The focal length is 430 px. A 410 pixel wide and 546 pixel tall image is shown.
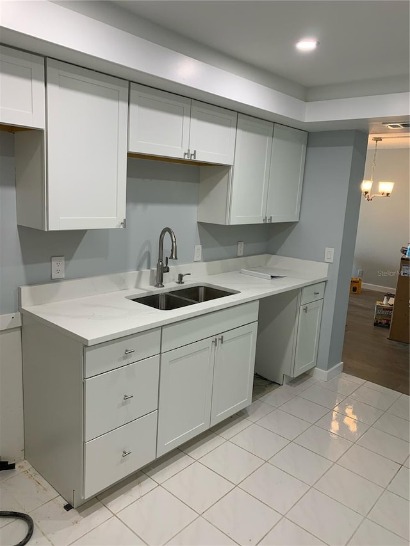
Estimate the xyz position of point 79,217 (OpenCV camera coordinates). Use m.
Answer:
(-0.61, -0.27, 2.07)

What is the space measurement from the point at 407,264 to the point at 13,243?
4.25m

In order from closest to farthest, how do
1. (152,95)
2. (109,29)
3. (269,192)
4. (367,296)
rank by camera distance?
(109,29) < (152,95) < (269,192) < (367,296)

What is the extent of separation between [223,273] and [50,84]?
6.36 feet

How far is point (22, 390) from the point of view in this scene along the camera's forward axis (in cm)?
232

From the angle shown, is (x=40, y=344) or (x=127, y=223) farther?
(x=127, y=223)

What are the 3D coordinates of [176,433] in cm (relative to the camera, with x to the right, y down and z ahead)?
(-16, 91, 240)

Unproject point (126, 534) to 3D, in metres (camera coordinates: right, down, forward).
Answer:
(-0.36, 1.19, 1.93)

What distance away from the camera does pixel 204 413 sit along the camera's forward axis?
256cm

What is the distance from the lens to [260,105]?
2.69 m

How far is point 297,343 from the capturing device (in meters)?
3.40

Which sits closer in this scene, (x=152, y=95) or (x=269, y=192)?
(x=152, y=95)

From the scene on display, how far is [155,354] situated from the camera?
2162mm

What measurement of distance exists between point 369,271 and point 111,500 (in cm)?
621

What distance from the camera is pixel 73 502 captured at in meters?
2.04

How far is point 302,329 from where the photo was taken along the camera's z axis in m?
3.42

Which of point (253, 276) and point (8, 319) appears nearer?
point (8, 319)

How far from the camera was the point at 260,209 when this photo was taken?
10.5 feet

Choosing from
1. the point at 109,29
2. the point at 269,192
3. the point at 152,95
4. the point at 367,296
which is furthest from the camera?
the point at 367,296

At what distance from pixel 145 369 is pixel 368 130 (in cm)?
254

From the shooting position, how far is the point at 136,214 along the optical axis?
267cm

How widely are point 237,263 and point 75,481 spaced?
81.8 inches

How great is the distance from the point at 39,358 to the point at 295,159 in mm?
2427
